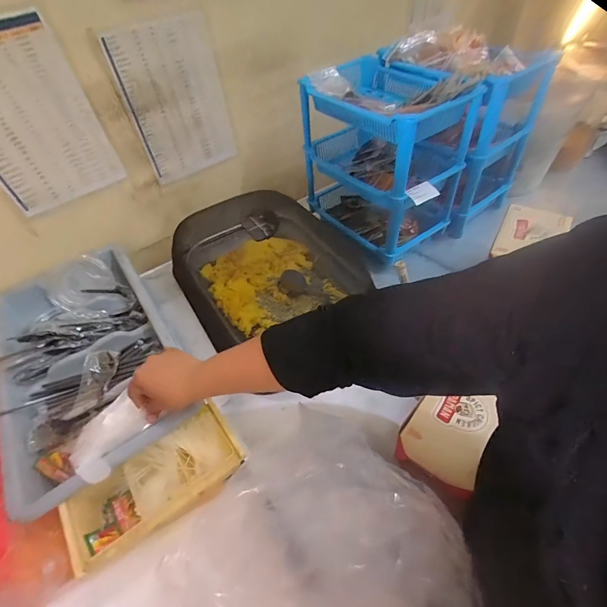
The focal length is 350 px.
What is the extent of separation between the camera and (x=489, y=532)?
0.391 meters

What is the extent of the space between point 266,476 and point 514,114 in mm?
900

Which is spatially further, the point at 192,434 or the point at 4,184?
the point at 4,184

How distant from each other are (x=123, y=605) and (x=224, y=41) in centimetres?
94.4

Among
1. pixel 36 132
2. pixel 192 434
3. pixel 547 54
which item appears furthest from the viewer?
pixel 547 54

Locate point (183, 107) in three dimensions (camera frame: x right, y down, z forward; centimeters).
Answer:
(-26.2, -42.7, 77.4)

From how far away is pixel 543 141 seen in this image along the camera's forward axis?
2.909 feet

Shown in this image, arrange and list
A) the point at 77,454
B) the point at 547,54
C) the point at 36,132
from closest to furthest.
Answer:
the point at 77,454 < the point at 36,132 < the point at 547,54

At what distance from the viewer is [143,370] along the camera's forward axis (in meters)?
0.460

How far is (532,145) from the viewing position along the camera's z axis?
33.74 inches

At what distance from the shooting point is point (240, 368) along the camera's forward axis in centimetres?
43.5

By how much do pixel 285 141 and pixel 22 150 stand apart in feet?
2.031

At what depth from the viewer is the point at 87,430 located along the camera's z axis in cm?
50.5

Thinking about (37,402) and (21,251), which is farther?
(21,251)

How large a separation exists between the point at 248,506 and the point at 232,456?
0.068 metres

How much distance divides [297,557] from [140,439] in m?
0.263

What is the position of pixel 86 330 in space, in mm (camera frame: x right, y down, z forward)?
(-424, 53, 692)

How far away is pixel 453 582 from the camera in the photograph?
355 mm

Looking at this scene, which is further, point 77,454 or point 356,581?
point 77,454

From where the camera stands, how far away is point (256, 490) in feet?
1.645

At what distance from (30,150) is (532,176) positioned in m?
1.166

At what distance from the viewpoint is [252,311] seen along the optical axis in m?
0.706

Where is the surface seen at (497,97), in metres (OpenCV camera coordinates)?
(0.374, -0.398, 0.684)
